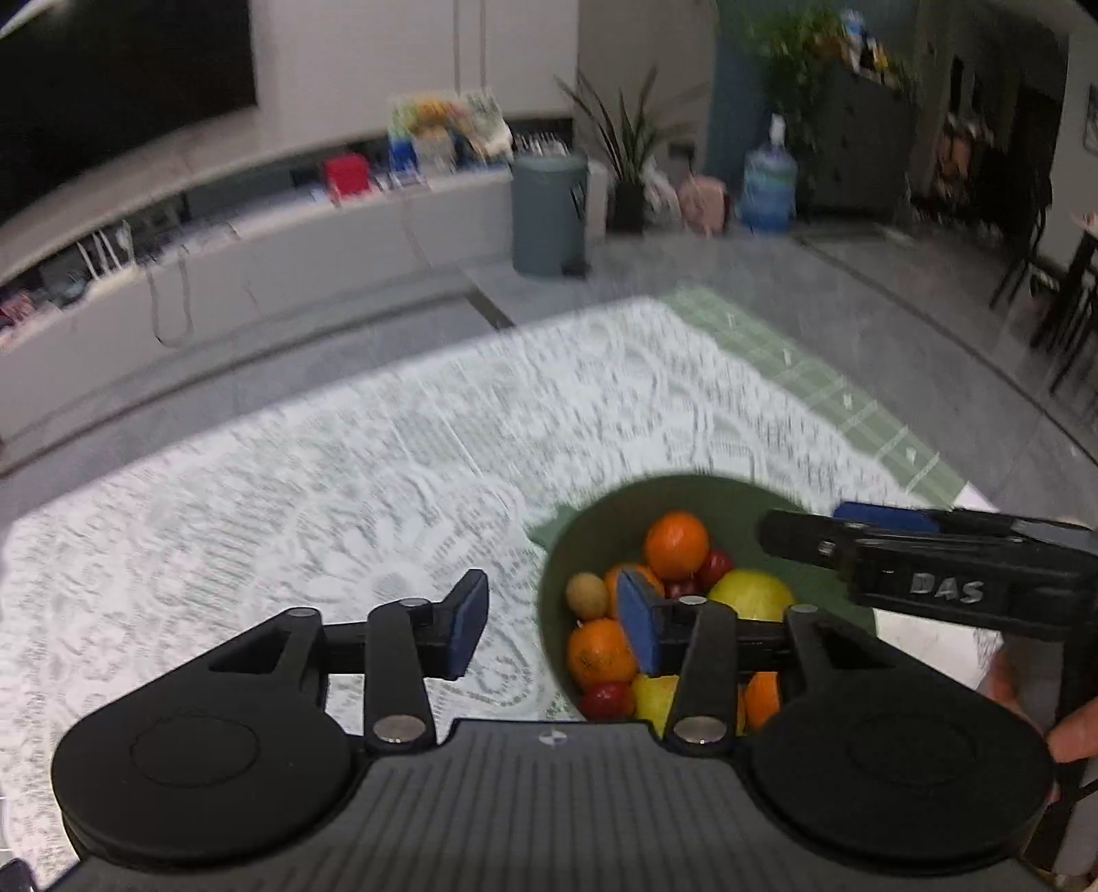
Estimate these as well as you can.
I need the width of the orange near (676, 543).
Approx. 43 millimetres.
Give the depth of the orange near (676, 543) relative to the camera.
Approx. 309 millimetres.
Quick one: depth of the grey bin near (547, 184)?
Approx. 1414 millimetres.
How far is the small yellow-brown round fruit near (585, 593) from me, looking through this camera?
Approx. 294 millimetres.
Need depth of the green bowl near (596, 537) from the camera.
Approx. 310 millimetres.
